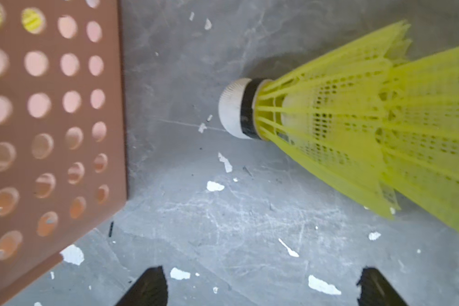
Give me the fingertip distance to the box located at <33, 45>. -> 11.4 centimetres
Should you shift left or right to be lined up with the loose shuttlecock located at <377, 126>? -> Right
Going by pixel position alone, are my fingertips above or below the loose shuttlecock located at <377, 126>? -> Below
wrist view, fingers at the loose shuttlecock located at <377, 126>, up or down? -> Up
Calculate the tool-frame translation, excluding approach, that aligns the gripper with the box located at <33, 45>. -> Left: 8.5 centimetres; up: 5.5 centimetres
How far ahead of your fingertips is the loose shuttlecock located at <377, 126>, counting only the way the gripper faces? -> 2.8 centimetres
